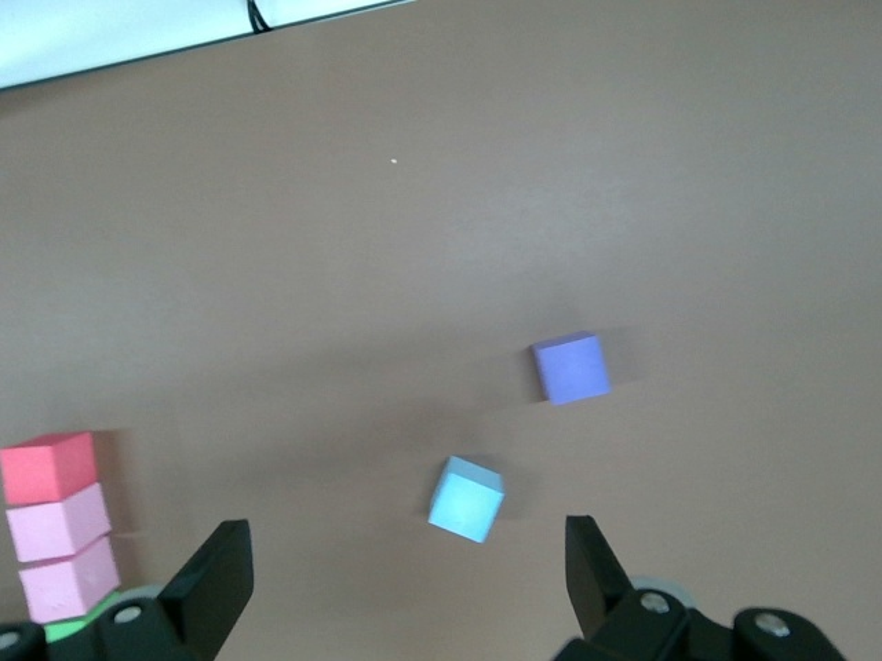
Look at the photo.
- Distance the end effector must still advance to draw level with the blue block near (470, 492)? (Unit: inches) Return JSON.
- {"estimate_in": 14.7}
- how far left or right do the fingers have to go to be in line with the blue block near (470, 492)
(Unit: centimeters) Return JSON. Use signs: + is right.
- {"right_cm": 4.2}
